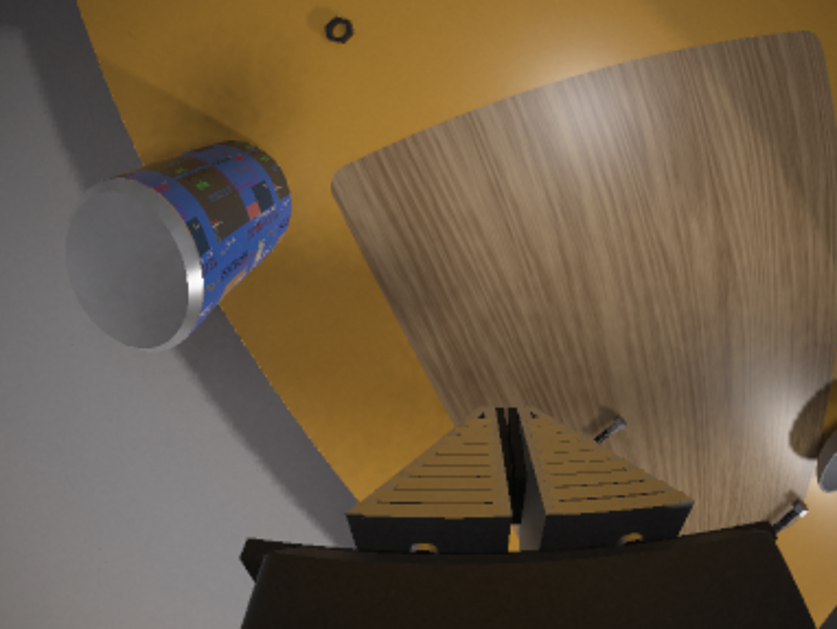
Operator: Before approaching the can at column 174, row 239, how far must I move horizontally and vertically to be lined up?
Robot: left 11.1 cm, up 4.5 cm
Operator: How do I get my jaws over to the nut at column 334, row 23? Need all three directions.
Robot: left 7.6 cm, up 13.0 cm, forward 14.2 cm
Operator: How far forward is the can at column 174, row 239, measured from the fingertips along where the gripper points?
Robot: approximately 3.9 cm
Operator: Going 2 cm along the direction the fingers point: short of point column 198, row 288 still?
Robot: yes
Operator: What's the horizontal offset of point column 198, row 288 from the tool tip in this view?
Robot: left 10.8 cm
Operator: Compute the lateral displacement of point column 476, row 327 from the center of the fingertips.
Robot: left 0.3 cm
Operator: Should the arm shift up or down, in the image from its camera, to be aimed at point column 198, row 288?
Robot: up
